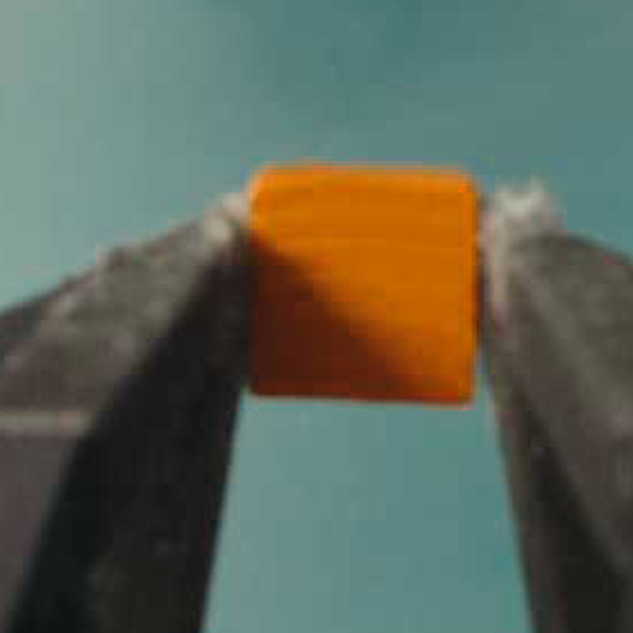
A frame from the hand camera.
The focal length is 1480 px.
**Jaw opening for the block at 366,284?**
Approximately 2.2 centimeters.

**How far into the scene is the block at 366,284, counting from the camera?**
Approximately 14.7 centimeters.

